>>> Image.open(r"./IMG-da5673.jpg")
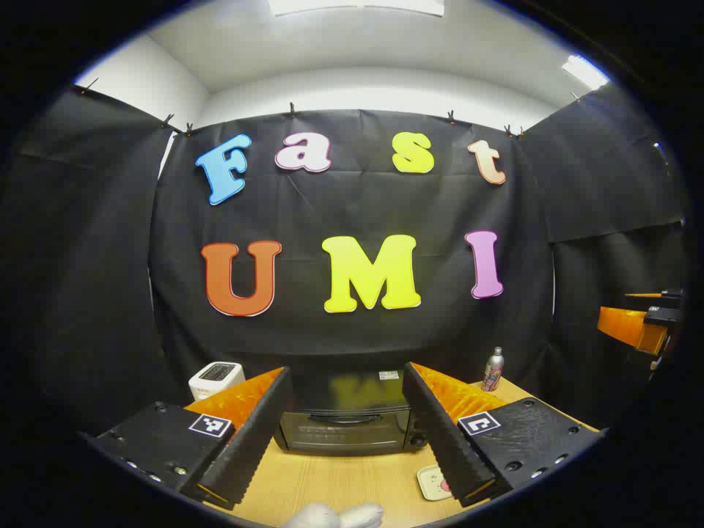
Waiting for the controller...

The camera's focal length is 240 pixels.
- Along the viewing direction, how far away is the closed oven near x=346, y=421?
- 12.7 inches
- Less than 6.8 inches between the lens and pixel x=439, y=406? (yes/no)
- yes
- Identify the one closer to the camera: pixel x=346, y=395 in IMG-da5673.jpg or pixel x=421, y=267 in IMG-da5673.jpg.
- pixel x=346, y=395 in IMG-da5673.jpg
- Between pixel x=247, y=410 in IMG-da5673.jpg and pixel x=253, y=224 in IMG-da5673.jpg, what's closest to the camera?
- pixel x=247, y=410 in IMG-da5673.jpg
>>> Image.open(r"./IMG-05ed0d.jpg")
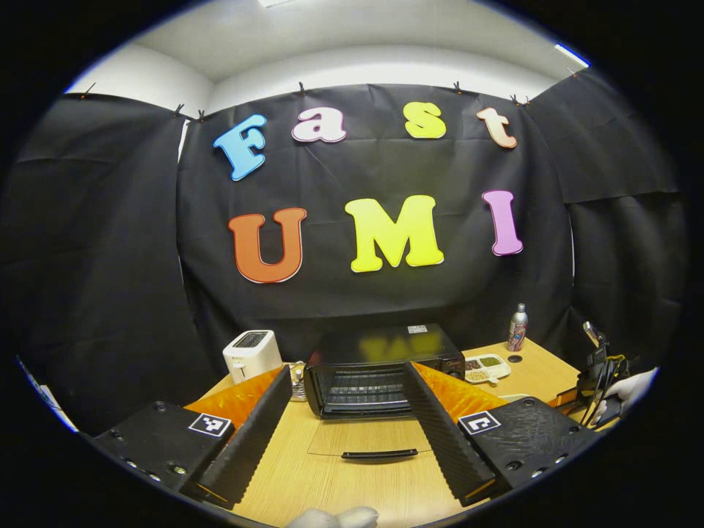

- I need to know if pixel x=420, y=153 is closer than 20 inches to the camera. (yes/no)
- no
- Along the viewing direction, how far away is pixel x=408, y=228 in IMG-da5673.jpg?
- 32.7 inches
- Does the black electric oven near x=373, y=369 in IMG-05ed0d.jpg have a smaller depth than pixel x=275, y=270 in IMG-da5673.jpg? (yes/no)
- yes
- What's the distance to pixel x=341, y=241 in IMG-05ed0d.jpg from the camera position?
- 31.2 inches
